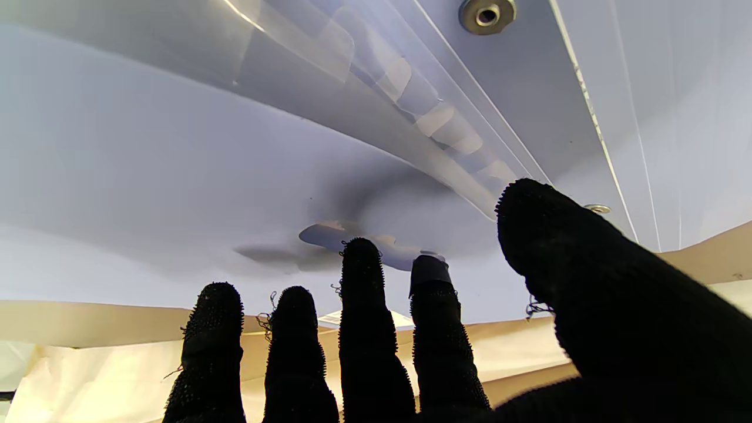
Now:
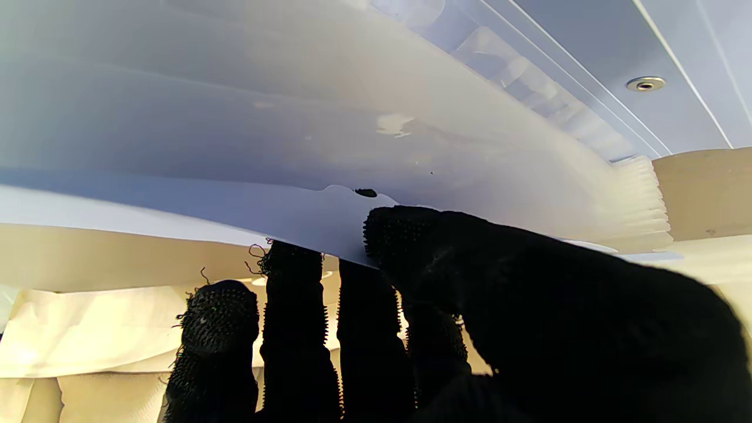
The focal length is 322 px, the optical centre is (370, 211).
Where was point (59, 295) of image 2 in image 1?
[75, 350]
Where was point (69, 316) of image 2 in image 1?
[84, 372]
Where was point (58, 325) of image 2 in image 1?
[72, 381]
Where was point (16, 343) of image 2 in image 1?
[27, 402]
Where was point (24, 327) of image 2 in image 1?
[37, 384]
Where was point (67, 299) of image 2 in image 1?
[83, 354]
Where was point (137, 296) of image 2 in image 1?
[154, 351]
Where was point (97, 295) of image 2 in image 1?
[114, 349]
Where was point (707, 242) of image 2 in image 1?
[732, 285]
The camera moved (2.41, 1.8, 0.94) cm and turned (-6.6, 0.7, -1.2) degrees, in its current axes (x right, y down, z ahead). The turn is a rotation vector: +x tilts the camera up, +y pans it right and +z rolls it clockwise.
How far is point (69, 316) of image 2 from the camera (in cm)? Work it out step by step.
Same point in image 1: (84, 372)
Lens distortion: small
With the camera's turn undone = (84, 372) rotated by (6.6, -0.7, 1.2) degrees = (88, 324)
Parallax in x = 88 - 69 = 19 px
Pixels from centre = 88 - 370 = -282 px
Depth = (focal length * move right - pixels from centre * move ahead) / parallax = (322 * 2.41 - (-282) * 0.94) / 19 = (776.02 - (-265.08)) / 19 = 1041.1 / 19 = 54.8 cm
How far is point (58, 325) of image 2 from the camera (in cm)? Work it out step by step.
Same point in image 1: (72, 381)
Lens distortion: small
With the camera's turn undone = (72, 381) rotated by (6.6, -0.7, 1.2) degrees = (77, 332)
Parallax in x = 77 - 58 = 19 px
Pixels from centre = 77 - 370 = -293 px
Depth = (focal length * move right - pixels from centre * move ahead) / parallax = (322 * 2.41 - (-293) * 0.94) / 19 = (776.02 - (-275.42)) / 19 = 1051.44 / 19 = 55.3 cm
